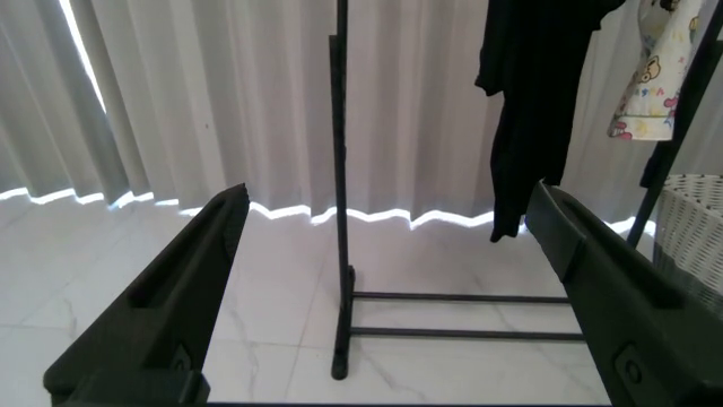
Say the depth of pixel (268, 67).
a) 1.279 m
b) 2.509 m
a) 1.279 m
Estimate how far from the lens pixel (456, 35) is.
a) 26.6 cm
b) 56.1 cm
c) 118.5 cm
c) 118.5 cm
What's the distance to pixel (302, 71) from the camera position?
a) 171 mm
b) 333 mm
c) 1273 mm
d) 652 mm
c) 1273 mm
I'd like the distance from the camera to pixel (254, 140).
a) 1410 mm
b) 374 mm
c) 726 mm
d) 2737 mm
a) 1410 mm
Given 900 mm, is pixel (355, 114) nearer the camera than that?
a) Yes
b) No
b) No
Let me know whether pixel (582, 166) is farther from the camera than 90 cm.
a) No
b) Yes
b) Yes
